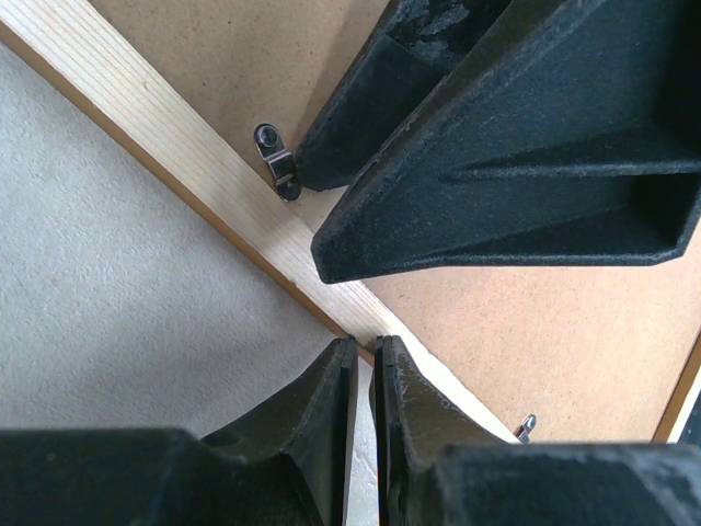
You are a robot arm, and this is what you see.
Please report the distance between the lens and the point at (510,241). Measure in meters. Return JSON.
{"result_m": 0.103}
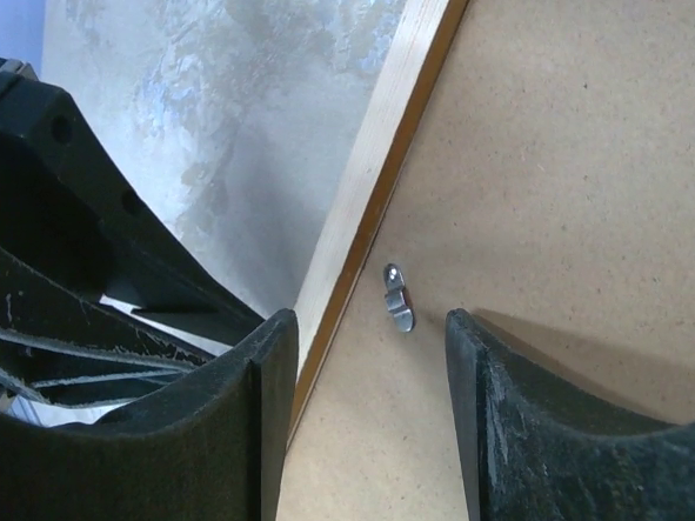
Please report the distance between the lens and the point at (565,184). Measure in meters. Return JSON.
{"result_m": 0.132}
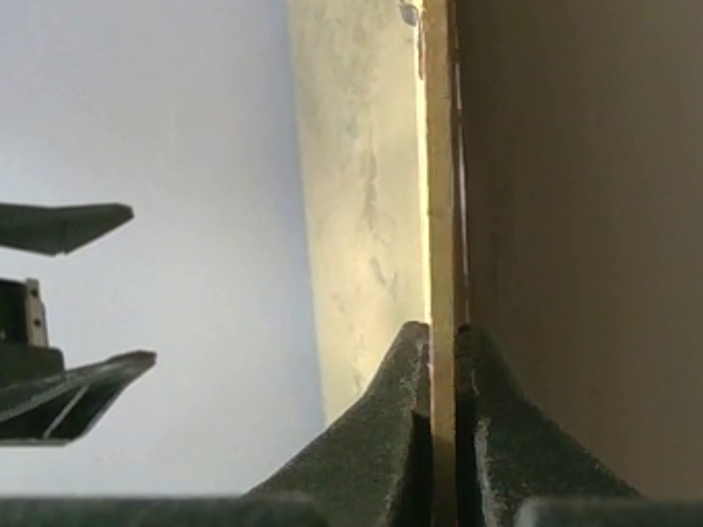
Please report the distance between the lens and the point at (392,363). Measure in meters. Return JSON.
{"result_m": 0.122}
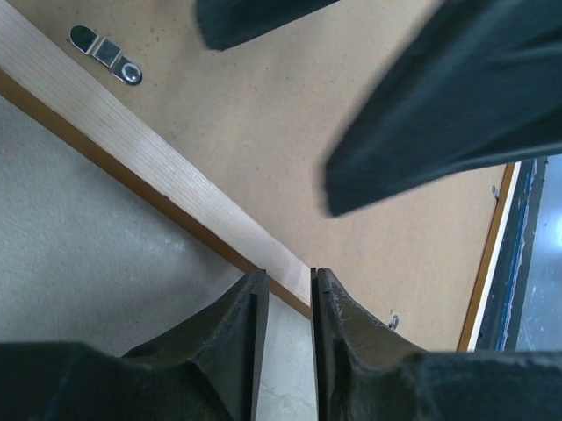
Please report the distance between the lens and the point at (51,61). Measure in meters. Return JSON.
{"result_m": 0.111}
